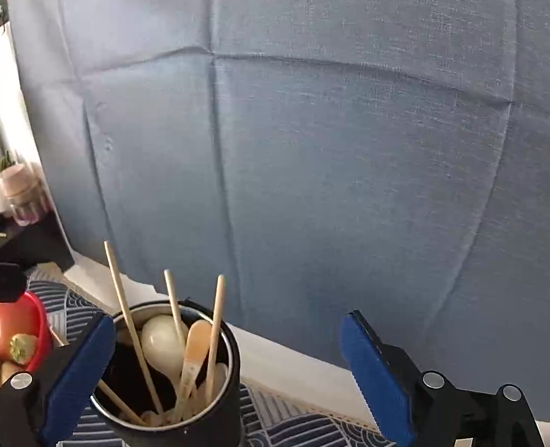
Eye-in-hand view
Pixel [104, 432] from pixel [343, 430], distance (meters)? 0.256 m
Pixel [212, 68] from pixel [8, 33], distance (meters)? 0.411 m
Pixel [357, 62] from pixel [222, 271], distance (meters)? 0.244 m
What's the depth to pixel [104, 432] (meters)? 0.247 m
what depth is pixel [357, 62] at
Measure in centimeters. 17.5 cm
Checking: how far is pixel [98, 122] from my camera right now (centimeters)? 29.9 cm
